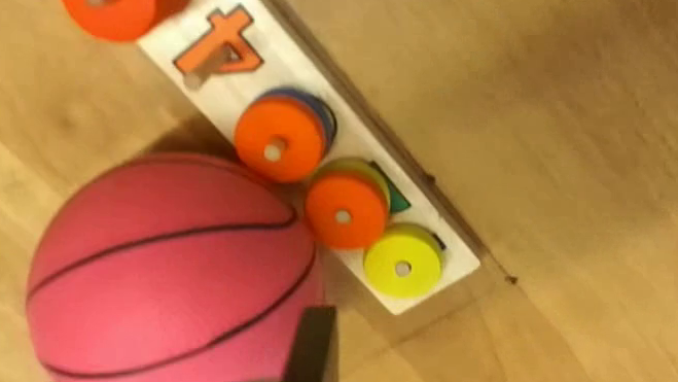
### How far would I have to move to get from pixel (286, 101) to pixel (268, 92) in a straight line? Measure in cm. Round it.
About 2 centimeters.

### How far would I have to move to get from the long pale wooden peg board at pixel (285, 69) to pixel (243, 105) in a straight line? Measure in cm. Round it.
About 3 centimeters.

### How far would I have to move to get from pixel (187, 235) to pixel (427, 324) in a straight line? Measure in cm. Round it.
About 16 centimeters.

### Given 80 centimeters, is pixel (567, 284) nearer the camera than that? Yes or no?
yes

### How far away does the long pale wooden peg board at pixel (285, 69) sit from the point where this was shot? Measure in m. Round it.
Somewhere near 0.32 meters.

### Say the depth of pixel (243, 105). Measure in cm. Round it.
Its depth is about 33 centimeters.

